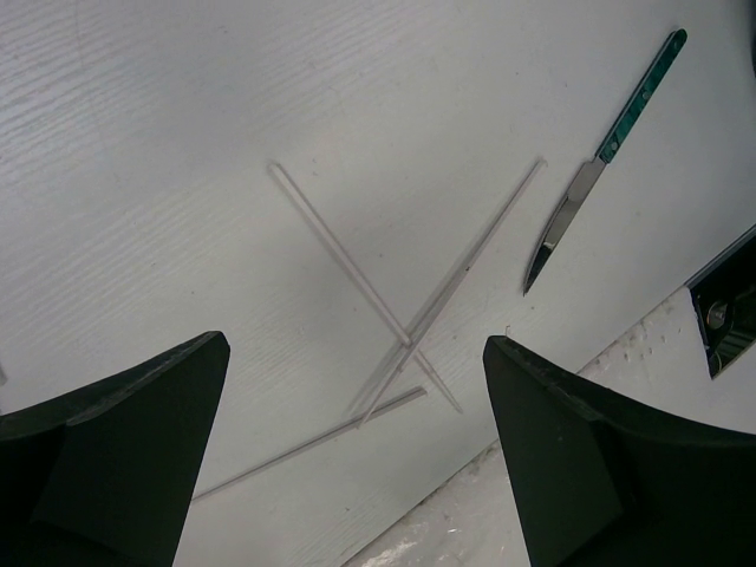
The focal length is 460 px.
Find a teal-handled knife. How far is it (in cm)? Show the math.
Location: (588, 171)
Opposite edges: (527, 271), (682, 30)
Apparent size = sqrt((682 - 527)**2 + (271 - 30)**2) = 287 px
Real size ~ 21.7 cm
Distance from the camera = focal length * real size / apparent size = 460 * 21.7 / 287 = 34.8 cm
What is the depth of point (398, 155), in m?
0.29
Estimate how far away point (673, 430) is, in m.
0.07
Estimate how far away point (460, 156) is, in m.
0.31
